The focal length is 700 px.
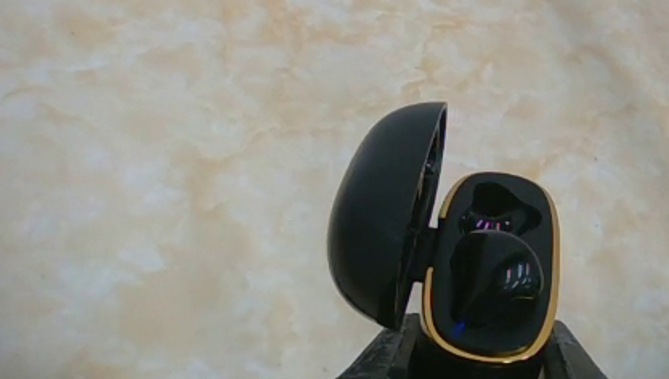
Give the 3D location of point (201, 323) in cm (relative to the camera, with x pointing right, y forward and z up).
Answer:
(-6.3, 35.4, -6.6)

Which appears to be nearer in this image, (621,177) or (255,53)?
(255,53)

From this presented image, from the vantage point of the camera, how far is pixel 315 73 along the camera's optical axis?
0.445m

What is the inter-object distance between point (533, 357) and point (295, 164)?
1.024 feet

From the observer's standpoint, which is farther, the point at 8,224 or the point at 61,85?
the point at 61,85

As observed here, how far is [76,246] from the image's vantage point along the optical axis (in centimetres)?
35.9

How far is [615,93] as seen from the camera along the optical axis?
0.513 meters

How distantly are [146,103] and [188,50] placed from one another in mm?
44

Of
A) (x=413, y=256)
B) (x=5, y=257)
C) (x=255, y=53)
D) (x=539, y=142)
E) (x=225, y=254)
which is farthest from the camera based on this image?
(x=539, y=142)

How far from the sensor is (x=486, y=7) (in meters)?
0.517

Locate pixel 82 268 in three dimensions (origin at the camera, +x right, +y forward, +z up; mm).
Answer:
(-116, 354, -39)

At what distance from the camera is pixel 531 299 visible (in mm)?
110

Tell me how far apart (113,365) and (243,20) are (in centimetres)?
22.1

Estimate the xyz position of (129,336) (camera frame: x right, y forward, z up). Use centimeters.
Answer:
(-9.4, 34.4, -6.9)

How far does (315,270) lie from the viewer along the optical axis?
1.253 feet

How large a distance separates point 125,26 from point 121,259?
141 millimetres

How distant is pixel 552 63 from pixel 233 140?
0.816 feet

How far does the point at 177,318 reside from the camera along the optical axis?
0.353m

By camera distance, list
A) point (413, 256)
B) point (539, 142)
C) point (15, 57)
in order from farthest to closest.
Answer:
point (539, 142) > point (15, 57) > point (413, 256)

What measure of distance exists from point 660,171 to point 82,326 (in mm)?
393

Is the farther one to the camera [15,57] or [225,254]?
[15,57]

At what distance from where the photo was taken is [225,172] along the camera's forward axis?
1.303 feet

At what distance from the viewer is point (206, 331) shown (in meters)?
0.353
